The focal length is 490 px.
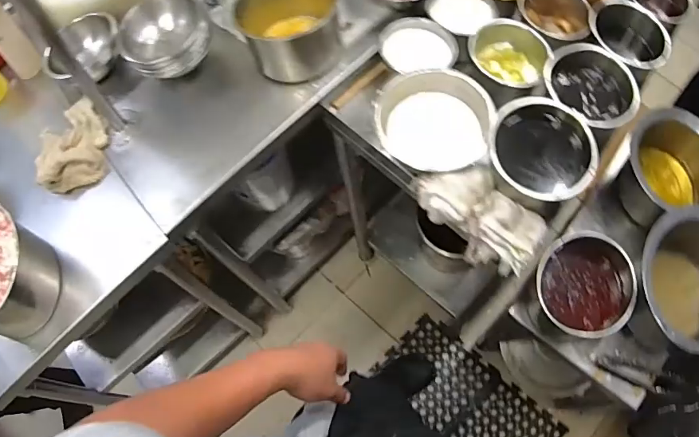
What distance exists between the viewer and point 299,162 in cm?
105.3

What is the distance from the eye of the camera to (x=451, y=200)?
0.63 meters

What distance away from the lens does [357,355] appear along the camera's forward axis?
4.518ft

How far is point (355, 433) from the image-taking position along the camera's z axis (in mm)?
497

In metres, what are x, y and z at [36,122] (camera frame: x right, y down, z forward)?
(-0.605, -0.162, 0.795)

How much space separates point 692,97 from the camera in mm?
1250

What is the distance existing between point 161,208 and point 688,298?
1.04m

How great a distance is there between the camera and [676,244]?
2.994ft

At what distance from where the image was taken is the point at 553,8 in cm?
79.6

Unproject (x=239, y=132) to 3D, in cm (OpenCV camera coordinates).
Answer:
(-18.0, -13.8, 77.9)

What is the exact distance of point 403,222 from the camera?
4.200 ft

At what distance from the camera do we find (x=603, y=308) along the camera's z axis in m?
0.85

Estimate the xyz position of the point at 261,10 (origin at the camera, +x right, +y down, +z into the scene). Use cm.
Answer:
(-15.0, -34.4, 76.0)
